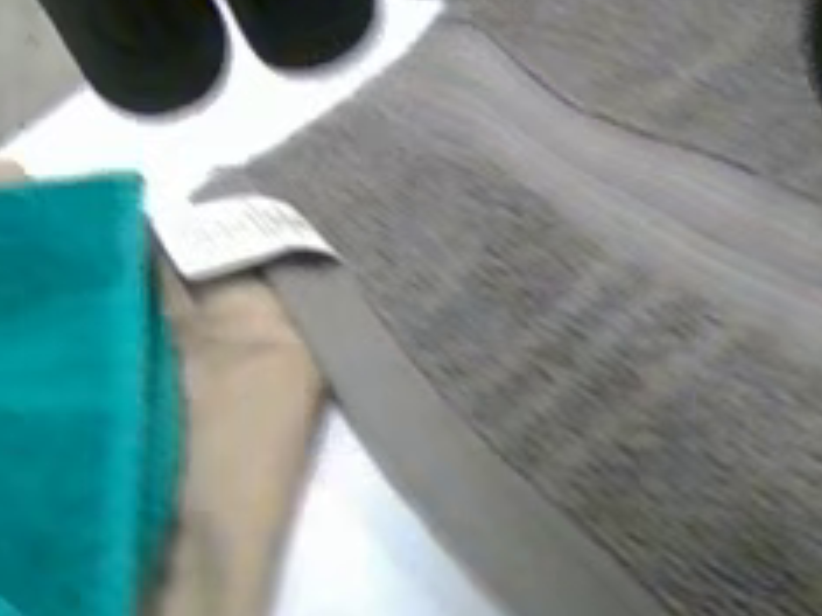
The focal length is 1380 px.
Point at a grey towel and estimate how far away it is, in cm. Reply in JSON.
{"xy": [781, 337], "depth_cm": 26.6}
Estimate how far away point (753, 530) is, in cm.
23.4
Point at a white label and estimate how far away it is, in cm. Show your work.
Position in the image: (215, 239)
Endpoints: (165, 249), (306, 222)
Size in pixels = √((306 - 165)² + (249 - 222)²) = 144 px
True size ≈ 3.8 cm
Distance from the camera = focal length · true size / size in pixels = 1380 · 3.8 / 144 = 36.4 cm
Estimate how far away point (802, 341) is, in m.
0.262
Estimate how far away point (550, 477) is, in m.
0.266
